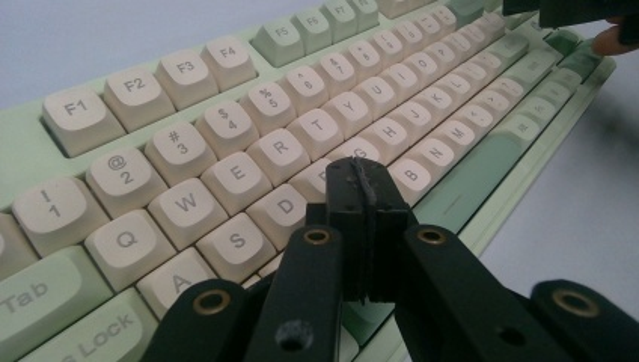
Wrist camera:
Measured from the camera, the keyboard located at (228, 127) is 114 millimeters away.
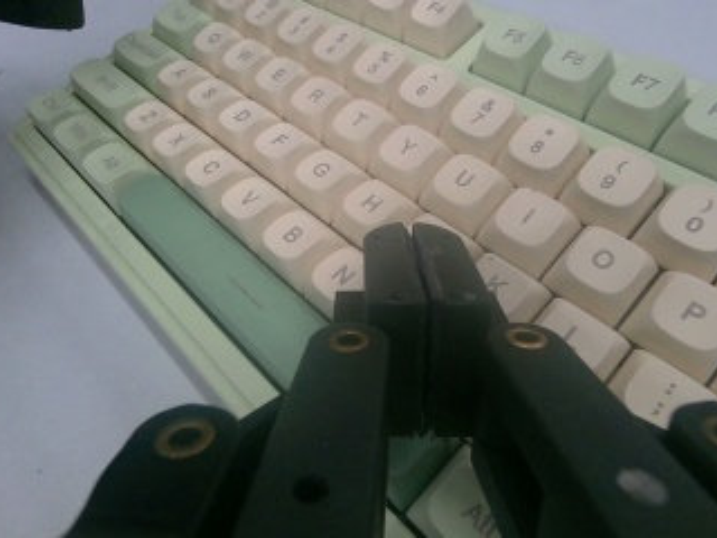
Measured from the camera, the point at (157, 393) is 137 millimeters away.
